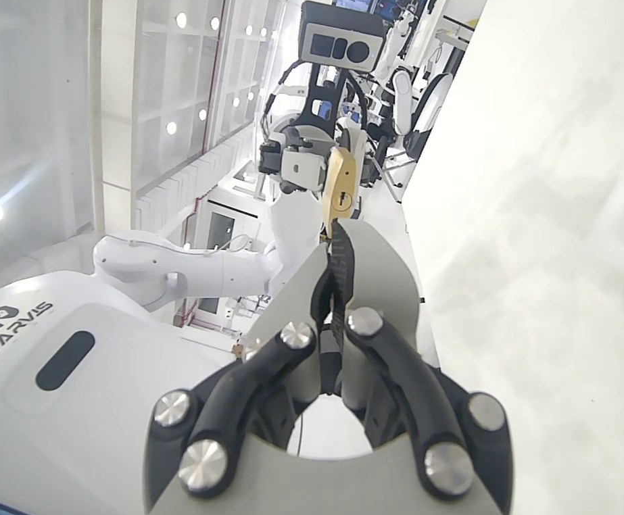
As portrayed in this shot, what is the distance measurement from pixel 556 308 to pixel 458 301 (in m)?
0.182

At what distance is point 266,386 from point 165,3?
5.146 metres

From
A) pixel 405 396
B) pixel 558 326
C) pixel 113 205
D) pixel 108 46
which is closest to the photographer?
pixel 405 396

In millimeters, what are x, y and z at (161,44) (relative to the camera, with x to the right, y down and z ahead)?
(-1892, -2671, 3989)

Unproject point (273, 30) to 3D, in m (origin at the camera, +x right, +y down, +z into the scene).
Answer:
(-0.682, -4.030, 5.581)

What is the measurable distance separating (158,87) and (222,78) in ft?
4.669

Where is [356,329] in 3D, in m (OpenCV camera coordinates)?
(0.011, 0.018, 0.081)

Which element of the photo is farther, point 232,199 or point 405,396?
point 232,199

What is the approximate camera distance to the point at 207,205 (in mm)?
5952

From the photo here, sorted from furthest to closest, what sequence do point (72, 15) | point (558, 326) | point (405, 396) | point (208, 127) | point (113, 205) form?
point (208, 127) > point (113, 205) > point (72, 15) > point (558, 326) > point (405, 396)

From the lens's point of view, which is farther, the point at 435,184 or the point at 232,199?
the point at 232,199

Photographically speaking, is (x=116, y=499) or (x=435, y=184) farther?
(x=435, y=184)

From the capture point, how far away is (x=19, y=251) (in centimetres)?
336.5

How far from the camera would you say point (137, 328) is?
1.308 feet

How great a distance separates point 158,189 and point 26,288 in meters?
5.077

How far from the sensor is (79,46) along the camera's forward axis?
3.112 meters

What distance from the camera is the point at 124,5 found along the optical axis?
3.034 meters

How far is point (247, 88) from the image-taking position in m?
5.803

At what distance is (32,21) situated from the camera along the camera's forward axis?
2622 mm

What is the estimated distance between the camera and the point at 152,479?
64mm

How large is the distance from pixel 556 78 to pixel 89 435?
64.4 centimetres

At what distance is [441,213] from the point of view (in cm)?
61.3

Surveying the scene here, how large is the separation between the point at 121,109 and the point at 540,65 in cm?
416.8
